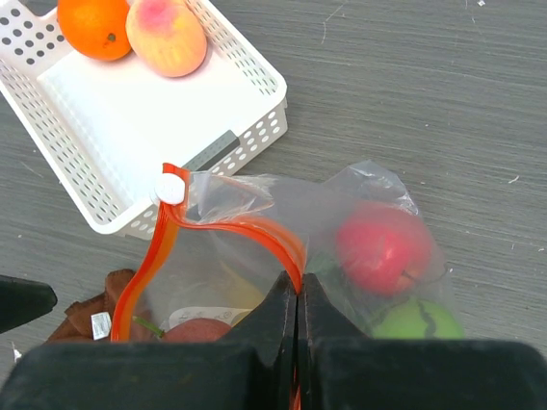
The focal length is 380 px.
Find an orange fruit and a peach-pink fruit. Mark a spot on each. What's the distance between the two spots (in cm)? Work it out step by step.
Orange fruit: pixel (92, 24), depth ≈ 39.7 cm
Peach-pink fruit: pixel (166, 34), depth ≈ 38.0 cm
Gap in the image plane ≈ 8.7 cm
Depth gap = 39.7 − 38.0 = 1.7 cm
Total distance = √(gap in the image plane² + depth gap²) = √(8.7² + 1.7²) = 8.9 cm
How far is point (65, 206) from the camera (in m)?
0.420
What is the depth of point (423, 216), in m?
0.376
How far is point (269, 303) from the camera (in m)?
0.109
